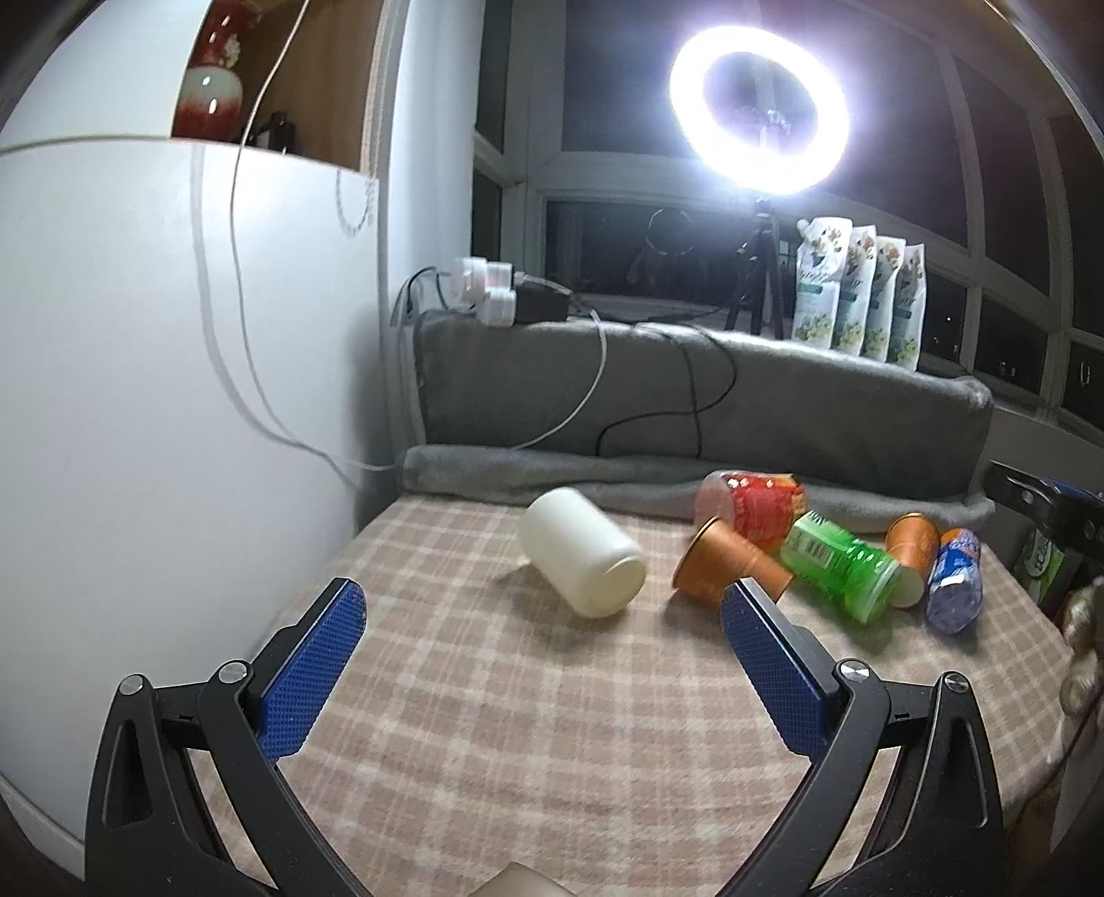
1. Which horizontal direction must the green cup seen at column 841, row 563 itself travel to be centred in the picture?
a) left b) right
a
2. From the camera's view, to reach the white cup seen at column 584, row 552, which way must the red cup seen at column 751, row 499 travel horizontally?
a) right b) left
b
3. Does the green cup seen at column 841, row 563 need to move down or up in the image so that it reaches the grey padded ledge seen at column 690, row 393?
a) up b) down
a
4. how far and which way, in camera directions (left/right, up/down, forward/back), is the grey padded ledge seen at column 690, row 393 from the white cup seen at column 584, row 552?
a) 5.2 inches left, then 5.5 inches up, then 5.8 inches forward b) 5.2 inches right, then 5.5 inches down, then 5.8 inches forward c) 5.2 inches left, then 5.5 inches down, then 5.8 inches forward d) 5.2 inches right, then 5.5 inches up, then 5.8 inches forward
d
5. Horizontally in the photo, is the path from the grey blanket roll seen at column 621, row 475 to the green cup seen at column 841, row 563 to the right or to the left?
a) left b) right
b
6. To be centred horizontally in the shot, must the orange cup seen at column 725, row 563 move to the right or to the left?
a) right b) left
b
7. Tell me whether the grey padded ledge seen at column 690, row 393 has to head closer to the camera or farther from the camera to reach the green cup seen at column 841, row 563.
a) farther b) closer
b
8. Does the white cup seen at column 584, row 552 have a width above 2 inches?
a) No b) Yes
b
